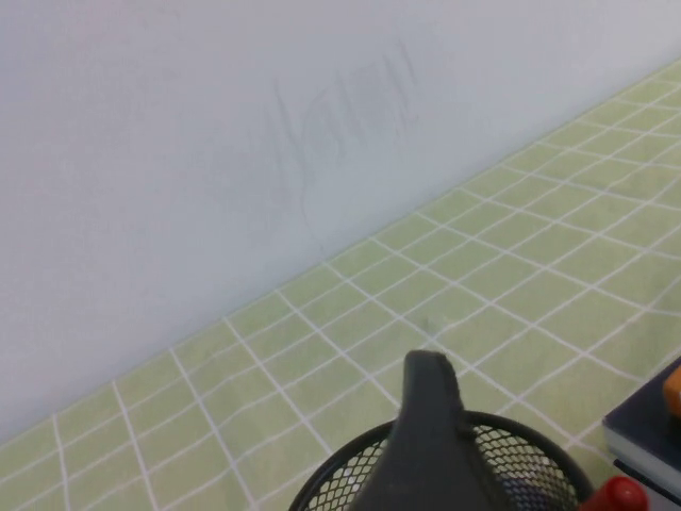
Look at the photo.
Prompt: i need the depth for the point at 591,113
Answer in a sentence.
Response: The range from the camera to the point at 591,113 is 659 mm.

Prompt: i need the depth for the point at 508,43
Answer in a sentence.
Response: The range from the camera to the point at 508,43 is 618 mm.

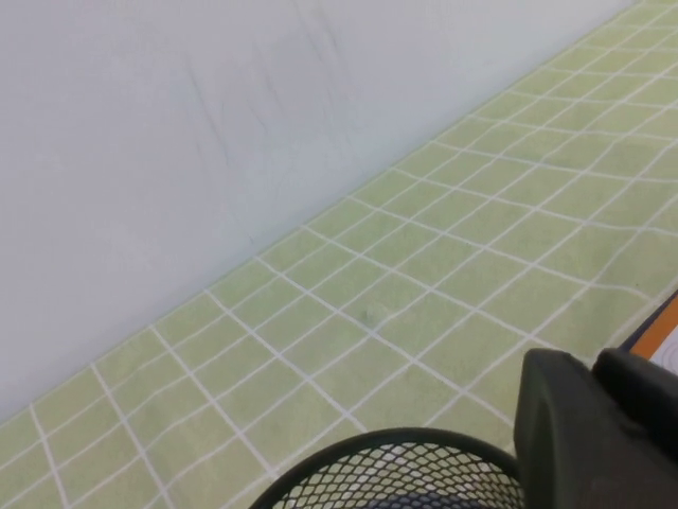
Prompt: i need the depth for the point at 33,107
Answer in a sentence.
Response: The range from the camera to the point at 33,107 is 429 mm.

Prompt: i need the depth for the point at 648,341
Answer in a sentence.
Response: The range from the camera to the point at 648,341 is 233 mm.

